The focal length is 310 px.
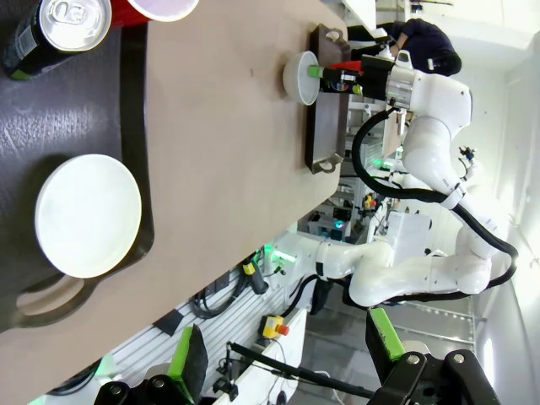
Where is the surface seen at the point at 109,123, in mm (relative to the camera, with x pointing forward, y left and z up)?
(313, 177, 98)

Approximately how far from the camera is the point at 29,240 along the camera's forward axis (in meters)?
0.247

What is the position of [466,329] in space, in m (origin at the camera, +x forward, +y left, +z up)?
(4.195, -3.507, -2.081)

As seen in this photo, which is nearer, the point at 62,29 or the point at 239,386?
the point at 62,29

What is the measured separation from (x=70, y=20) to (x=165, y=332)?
81.2 centimetres

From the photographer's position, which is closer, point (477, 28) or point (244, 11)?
point (244, 11)

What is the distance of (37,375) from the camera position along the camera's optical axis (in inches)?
10.41

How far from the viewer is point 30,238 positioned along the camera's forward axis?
0.818 feet

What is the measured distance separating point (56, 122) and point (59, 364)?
300 mm

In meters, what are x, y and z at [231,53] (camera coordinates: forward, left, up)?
(0.506, 0.058, 0.282)

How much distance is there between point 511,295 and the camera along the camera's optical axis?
130.13 inches

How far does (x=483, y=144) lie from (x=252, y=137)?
5763mm

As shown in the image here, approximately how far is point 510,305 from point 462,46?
4.338 metres

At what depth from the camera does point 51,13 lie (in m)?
0.127

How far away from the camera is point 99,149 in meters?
0.309

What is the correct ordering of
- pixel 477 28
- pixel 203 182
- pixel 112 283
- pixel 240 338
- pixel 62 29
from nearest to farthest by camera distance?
pixel 62 29 → pixel 112 283 → pixel 203 182 → pixel 240 338 → pixel 477 28

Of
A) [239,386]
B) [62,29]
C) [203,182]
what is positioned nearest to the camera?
[62,29]

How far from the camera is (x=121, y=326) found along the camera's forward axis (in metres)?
0.408

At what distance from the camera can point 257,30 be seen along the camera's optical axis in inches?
22.17

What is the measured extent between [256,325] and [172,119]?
1167 millimetres

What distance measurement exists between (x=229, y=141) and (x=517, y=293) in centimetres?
469.6

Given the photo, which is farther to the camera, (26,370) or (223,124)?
(223,124)

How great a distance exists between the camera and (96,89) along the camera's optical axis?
11.10 inches
